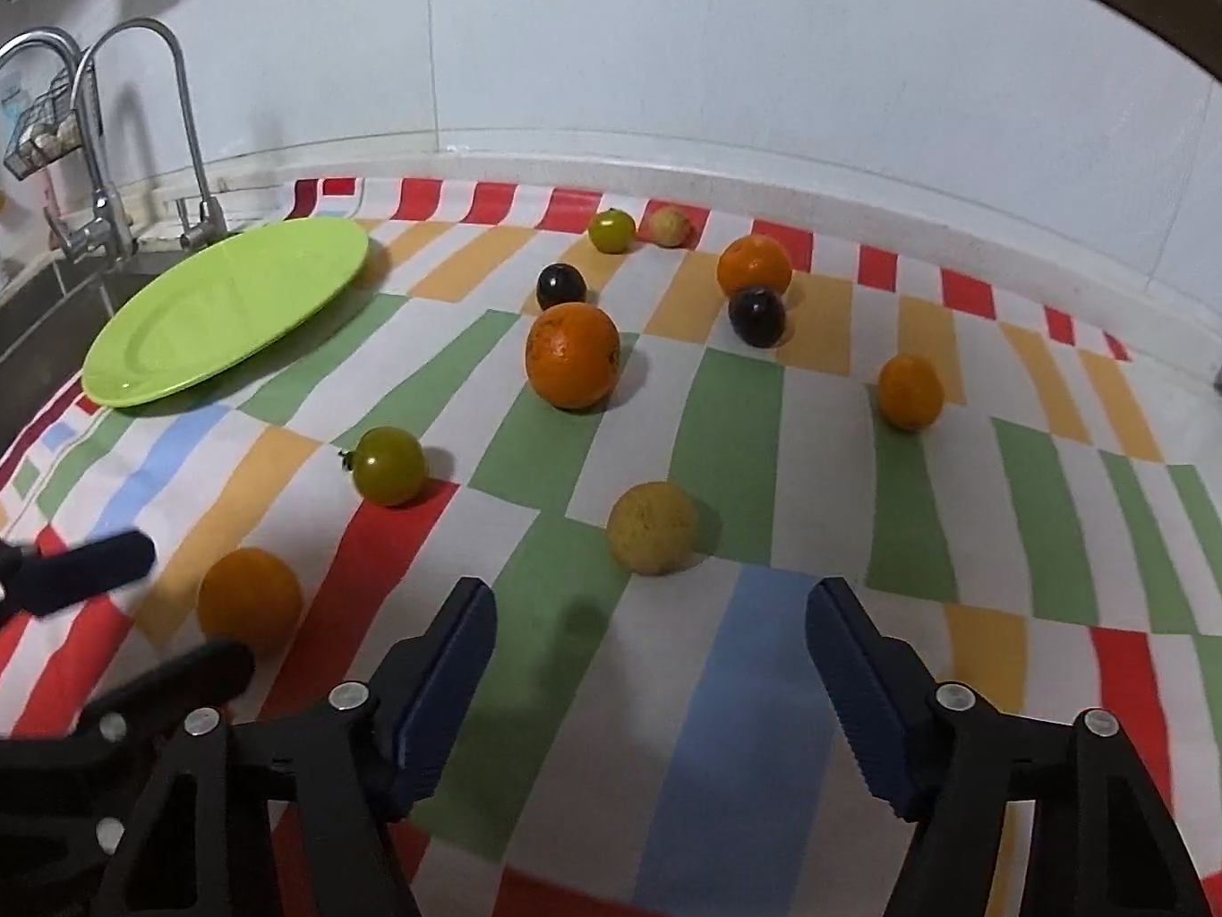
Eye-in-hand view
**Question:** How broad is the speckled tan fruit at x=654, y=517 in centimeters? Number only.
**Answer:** 2.7

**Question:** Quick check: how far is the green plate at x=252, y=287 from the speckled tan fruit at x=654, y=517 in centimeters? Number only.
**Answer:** 33.1

